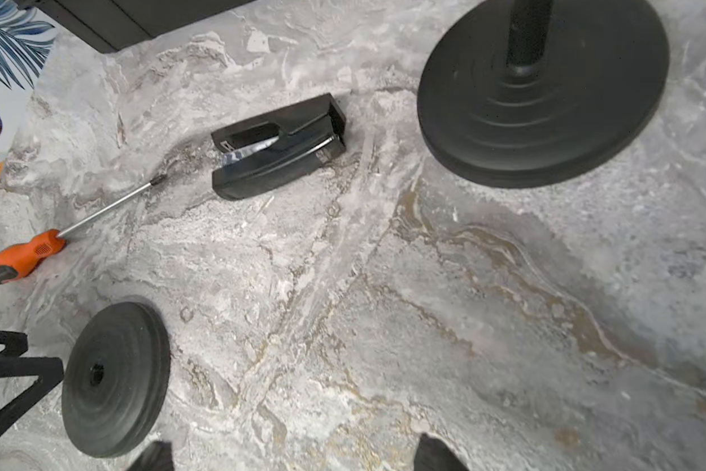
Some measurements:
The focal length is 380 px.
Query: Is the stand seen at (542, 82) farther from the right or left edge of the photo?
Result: left
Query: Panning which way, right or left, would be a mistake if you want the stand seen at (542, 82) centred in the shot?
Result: left
